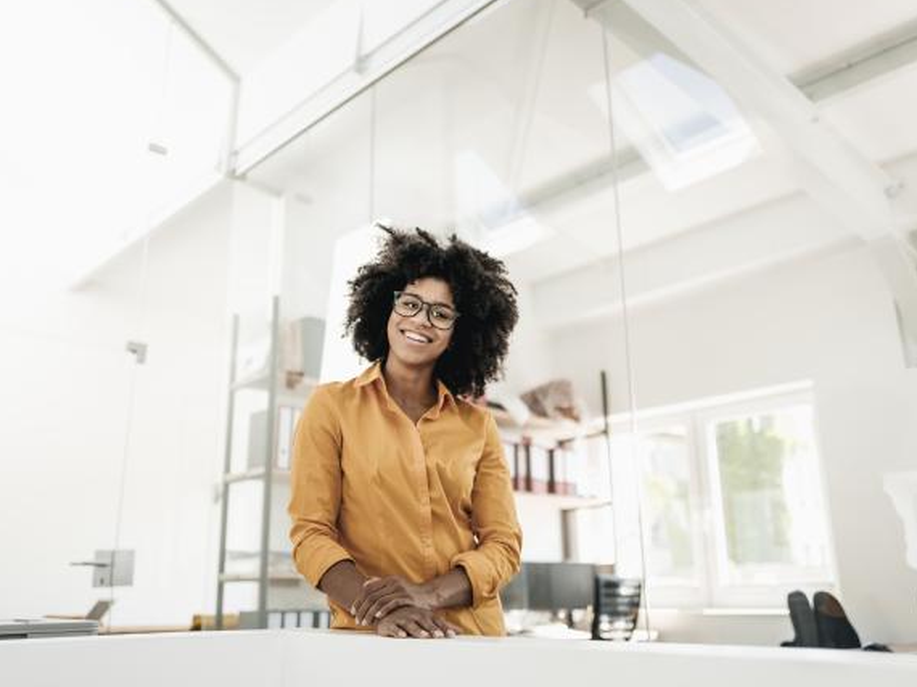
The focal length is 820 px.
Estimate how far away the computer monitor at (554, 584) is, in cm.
247.9
